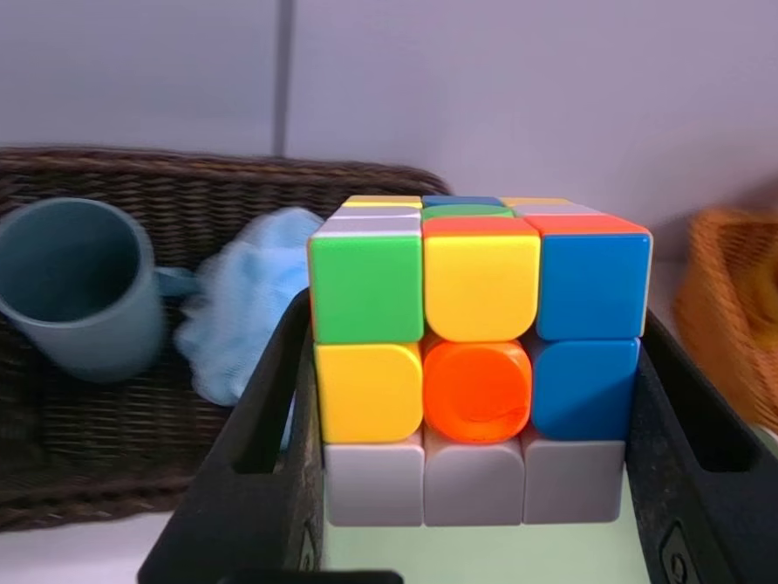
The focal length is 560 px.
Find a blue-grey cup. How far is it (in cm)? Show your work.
Position in the image: (64, 254)
Endpoints: (10, 213), (159, 351)
Size in the image = √((159 − 10)² + (351 − 213)²) = 203 px
Real size ≈ 11.6 cm
Depth = focal length × real size / size in the image = 560 × 11.6 / 203 = 32.0 cm
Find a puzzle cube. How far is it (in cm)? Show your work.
Position in the image: (479, 247)
Endpoints: (423, 279), (538, 279)
Size in the image = 538 − 423 = 115 px
Real size ≈ 1.8 cm
Depth = focal length × real size / size in the image = 560 × 1.8 / 115 = 8.8 cm
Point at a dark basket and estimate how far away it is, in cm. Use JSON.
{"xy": [10, 448], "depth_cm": 31.3}
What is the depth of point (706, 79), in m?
0.352
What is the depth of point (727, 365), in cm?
44.0
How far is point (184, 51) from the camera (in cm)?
28.0
